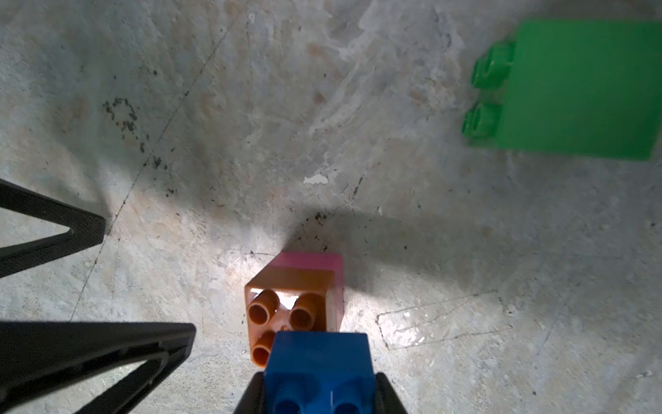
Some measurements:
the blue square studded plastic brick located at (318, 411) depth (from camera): 0.078m
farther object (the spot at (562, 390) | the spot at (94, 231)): the spot at (94, 231)
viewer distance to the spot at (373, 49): 0.121m
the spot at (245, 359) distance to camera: 0.158m
